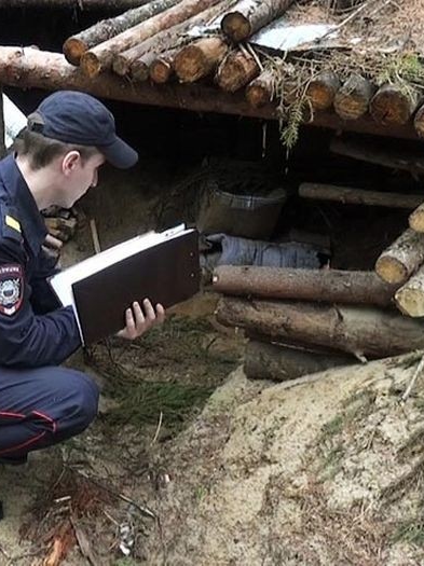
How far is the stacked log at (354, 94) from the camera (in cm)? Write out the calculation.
Edges: (364, 77), (343, 119)
Actual span ≈ 20.2 cm
Apparent span = √((364 - 343)² + (119 - 77)²) = 47 px
Focal length ≈ 880 px
Distance from the camera = focal length × actual span / apparent span = 880 × 20.2 / 47 = 378.2 cm
